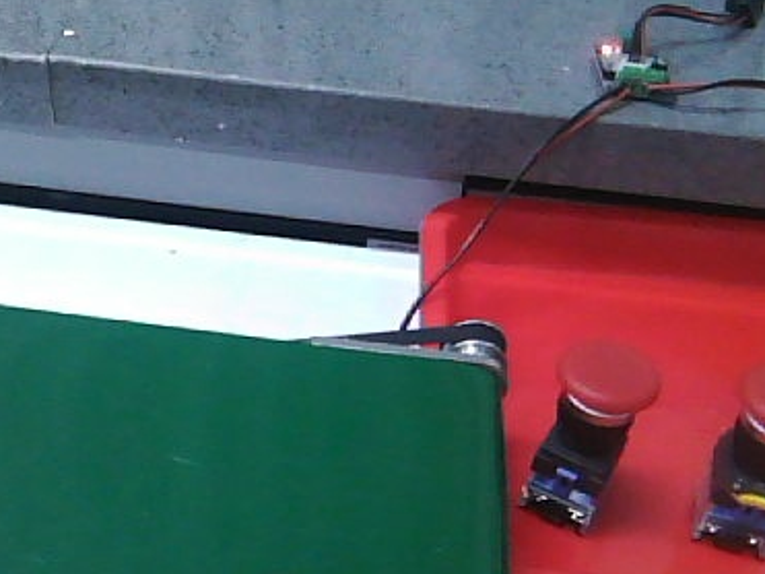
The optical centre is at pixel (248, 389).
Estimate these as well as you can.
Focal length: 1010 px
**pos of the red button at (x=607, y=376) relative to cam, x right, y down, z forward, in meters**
[0.134, -0.005, 0.383]

